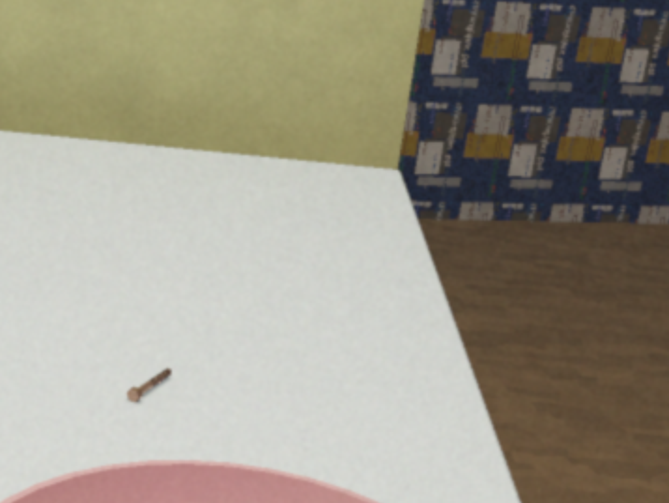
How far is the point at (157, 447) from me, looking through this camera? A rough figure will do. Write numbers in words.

Six hundred twenty-two millimetres

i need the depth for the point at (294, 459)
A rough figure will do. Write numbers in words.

Six hundred twenty-nine millimetres

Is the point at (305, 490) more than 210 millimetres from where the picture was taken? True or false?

True

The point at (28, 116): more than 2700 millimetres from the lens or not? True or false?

False

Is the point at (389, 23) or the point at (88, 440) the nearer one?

The point at (88, 440)

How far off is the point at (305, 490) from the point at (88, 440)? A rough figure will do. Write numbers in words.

One hundred forty-six millimetres

